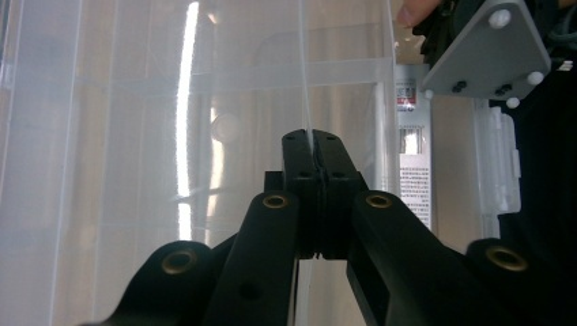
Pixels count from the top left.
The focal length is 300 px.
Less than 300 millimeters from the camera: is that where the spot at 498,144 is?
Yes.

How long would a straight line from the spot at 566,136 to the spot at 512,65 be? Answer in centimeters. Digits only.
20.1

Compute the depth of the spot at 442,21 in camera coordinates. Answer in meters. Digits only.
0.165

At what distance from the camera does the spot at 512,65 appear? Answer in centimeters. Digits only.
14.3

